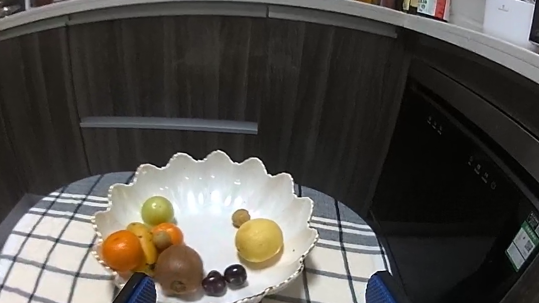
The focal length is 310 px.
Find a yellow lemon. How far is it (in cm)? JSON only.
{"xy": [259, 240], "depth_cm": 36.9}
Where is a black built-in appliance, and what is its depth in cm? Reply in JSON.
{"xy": [472, 206], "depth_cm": 47.8}
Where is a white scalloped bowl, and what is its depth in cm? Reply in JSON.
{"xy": [206, 181], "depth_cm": 48.7}
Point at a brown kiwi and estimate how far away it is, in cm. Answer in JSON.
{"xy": [179, 267], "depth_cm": 32.6}
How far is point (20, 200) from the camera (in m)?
1.028
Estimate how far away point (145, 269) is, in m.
0.335
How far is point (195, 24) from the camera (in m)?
0.722
